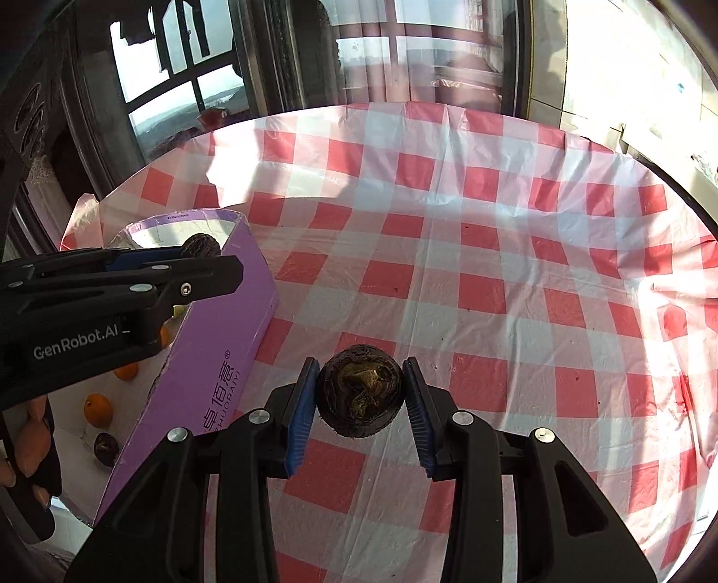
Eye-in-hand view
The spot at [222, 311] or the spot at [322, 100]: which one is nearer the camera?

The spot at [222, 311].

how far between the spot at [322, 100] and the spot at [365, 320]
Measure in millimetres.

~584 millimeters.

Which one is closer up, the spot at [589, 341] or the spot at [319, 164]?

The spot at [589, 341].

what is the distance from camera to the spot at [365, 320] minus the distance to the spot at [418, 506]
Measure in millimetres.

~122 millimeters.

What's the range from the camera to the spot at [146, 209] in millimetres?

~328 millimeters.

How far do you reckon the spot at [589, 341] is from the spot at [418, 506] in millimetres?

~255 millimeters.

